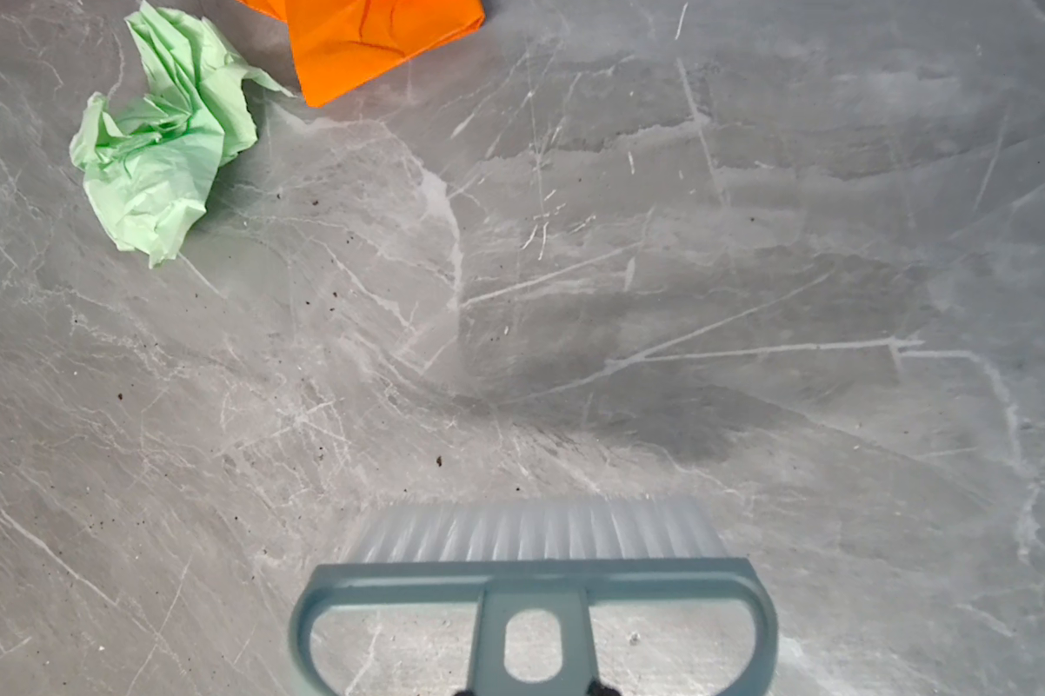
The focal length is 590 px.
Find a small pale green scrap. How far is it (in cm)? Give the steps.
Pixel: (151, 154)
Opposite edges: (96, 213), (223, 37)
Apparent size = √((223 − 96)² + (213 − 37)²) = 217 px
Actual size ≈ 8.8 cm
Depth = focal length × actual size ÷ apparent size = 590 × 8.8 ÷ 217 = 23.9 cm
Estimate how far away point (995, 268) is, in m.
0.18
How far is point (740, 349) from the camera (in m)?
0.20
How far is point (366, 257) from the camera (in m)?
0.24
